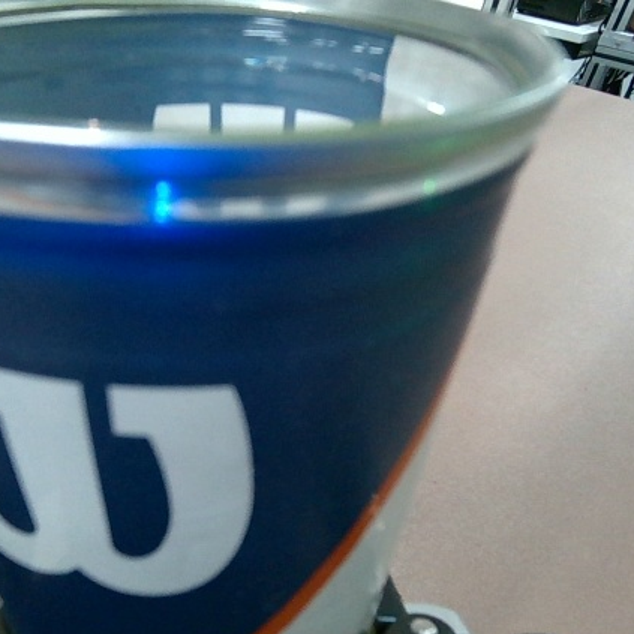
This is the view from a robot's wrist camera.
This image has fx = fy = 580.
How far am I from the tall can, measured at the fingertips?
0.130 m.
